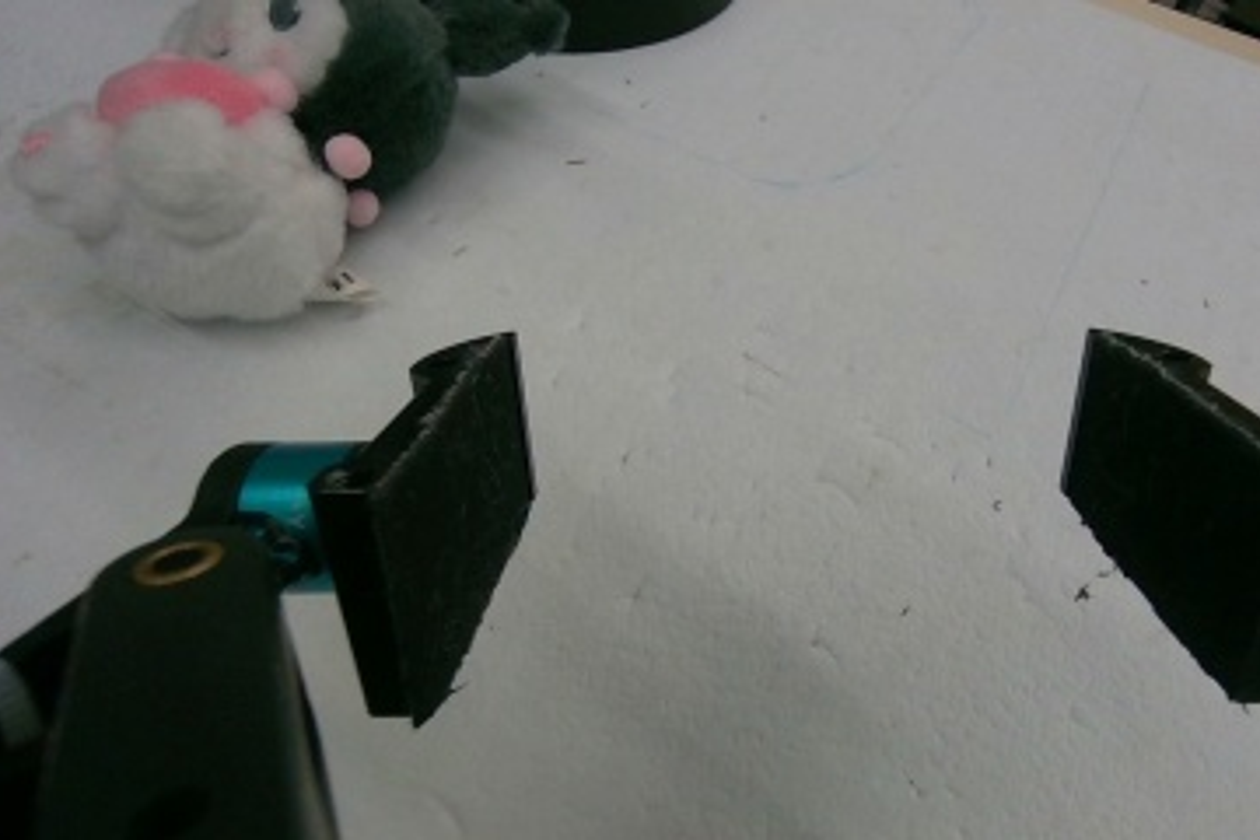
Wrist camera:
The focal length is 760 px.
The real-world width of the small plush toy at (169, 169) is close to 0.048 m.
